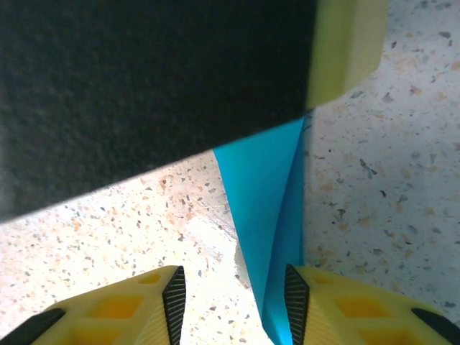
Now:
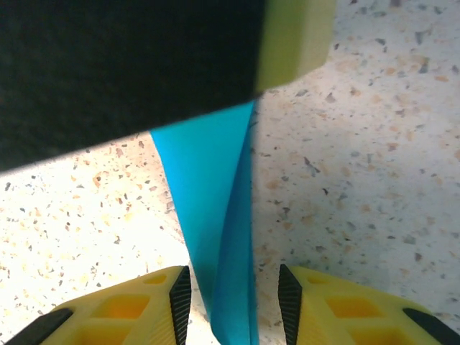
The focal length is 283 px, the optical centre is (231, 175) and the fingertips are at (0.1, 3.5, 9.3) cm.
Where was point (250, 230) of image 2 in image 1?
[302, 231]
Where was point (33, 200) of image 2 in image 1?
[111, 201]
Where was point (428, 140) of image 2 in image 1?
out of view
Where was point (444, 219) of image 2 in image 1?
out of view
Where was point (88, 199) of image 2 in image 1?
[155, 200]
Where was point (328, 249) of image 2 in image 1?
[386, 252]
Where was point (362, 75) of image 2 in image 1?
[423, 72]
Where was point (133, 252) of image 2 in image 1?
[195, 249]
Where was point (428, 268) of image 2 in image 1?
out of view
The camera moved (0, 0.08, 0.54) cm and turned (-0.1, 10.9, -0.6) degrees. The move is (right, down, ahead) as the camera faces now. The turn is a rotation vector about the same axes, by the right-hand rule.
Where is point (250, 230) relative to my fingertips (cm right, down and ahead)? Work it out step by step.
Match in image 1: (302, 231)
Lens distortion: small
Without the rotation = (302, 231) rotated by (0.1, -10.9, 0.6) degrees = (246, 229)
Parallax in x = 246 - 250 = -4 px, too small to triangulate
Depth: about 9.7 cm
Right of the camera = (x - centre x) * depth / focal length = (250 - 231) * 9.7 / 283 = 0.7 cm
Down from the camera = (y - centre y) * depth / focal length = (230 - 175) * 9.7 / 283 = 1.9 cm
Offset = (right, down, depth) - fingertips = (0.7, 1.9, 9.7) - (0.1, 3.5, 9.3) = (0.6, -1.6, 0.4) cm
Is that point where the fingertips would close? maybe
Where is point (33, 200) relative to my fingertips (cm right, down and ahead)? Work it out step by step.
Match in image 1: (111, 201)
Lens distortion: small
Without the rotation = (111, 201) rotated by (0.1, -10.9, 0.6) degrees = (41, 202)
Parallax in x = 41 - 33 = 8 px, too small to triangulate
Depth: about 12.1 cm
Right of the camera = (x - centre x) * depth / focal length = (33 - 231) * 12.1 / 283 = -8.5 cm
Down from the camera = (y - centre y) * depth / focal length = (200 - 175) * 12.1 / 283 = 1.1 cm
Offset = (right, down, depth) - fingertips = (-8.5, 1.1, 12.1) - (0.1, 3.5, 9.3) = (-8.6, -2.4, 2.8) cm
Is that point where the fingertips would close? no
